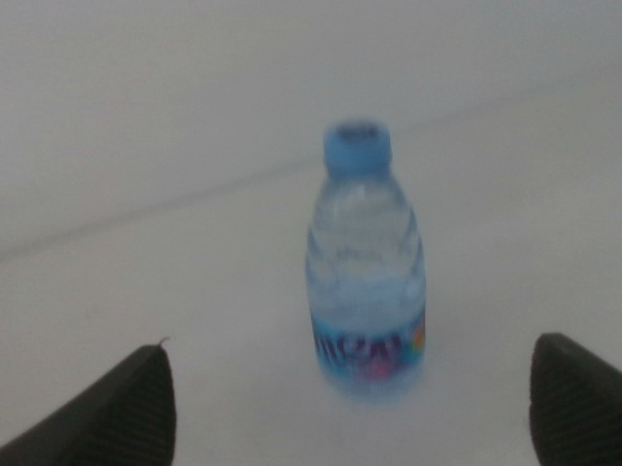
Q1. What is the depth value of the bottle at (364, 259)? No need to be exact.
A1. 279 millimetres, roughly.

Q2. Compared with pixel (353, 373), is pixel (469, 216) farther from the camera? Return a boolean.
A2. True

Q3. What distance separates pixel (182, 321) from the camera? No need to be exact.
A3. Maybe 429 millimetres.

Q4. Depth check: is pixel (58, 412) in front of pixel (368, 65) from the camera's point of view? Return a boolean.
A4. True

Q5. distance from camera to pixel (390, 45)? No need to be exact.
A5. Close to 595 millimetres.

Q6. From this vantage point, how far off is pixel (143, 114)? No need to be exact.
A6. I'd say 523 millimetres.

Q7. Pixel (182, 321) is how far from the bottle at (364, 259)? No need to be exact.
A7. Just about 198 millimetres.

